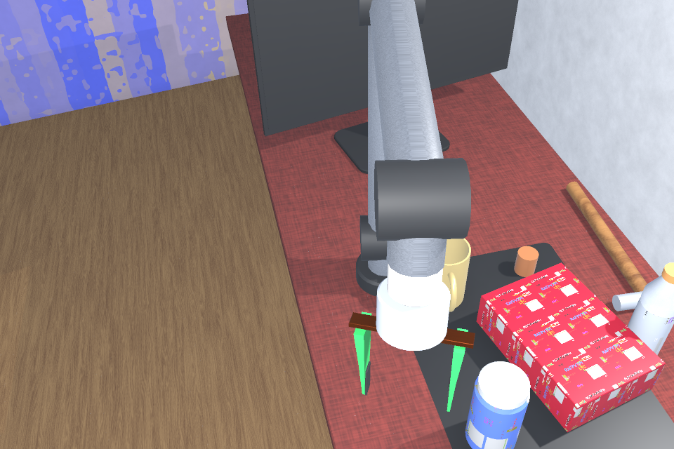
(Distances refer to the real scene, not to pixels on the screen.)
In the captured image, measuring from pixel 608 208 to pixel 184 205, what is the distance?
152.6cm

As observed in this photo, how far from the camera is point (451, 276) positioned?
3.293ft

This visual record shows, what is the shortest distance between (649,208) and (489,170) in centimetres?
43.3

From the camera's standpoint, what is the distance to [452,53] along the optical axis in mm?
1345

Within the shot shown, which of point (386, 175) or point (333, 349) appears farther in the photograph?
point (333, 349)

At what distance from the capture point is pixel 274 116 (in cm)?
125.2

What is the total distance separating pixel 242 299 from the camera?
6.941ft

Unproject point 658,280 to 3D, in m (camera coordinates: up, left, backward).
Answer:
(-0.080, -0.457, -0.915)

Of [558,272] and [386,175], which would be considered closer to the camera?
[386,175]

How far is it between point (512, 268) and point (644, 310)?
0.249 m

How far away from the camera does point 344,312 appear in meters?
1.079

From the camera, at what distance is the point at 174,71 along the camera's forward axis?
3.061 meters

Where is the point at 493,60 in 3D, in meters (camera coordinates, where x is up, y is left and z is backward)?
(0.359, -0.342, -1.407)

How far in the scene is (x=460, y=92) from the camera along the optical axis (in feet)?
5.179

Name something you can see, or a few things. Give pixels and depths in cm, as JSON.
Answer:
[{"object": "box", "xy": [568, 345], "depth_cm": 93.7}, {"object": "monitor", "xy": [333, 58], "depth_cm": 122.7}]

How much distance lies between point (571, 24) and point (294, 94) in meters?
0.854

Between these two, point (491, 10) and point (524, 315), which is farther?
point (491, 10)

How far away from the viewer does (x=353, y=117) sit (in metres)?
1.510
